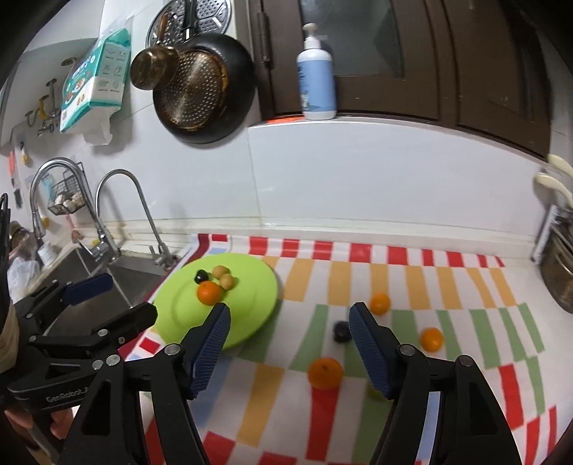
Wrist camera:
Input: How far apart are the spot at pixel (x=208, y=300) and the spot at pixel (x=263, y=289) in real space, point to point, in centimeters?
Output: It comes to 9.0cm.
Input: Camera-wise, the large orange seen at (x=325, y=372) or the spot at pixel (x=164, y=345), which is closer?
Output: It's the large orange seen at (x=325, y=372).
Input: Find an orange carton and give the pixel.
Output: I don't see any orange carton in this image.
